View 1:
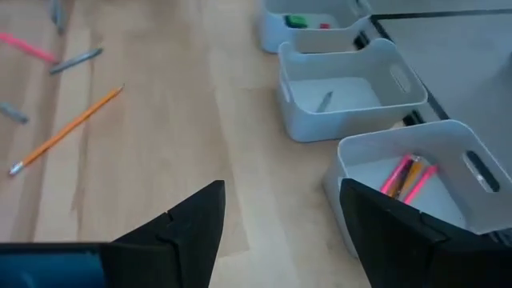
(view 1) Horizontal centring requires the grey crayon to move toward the right.
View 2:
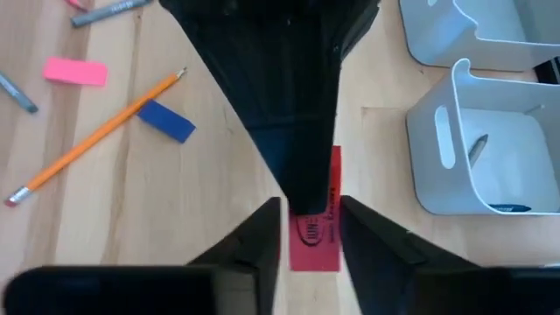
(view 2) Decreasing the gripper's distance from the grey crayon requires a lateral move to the left.
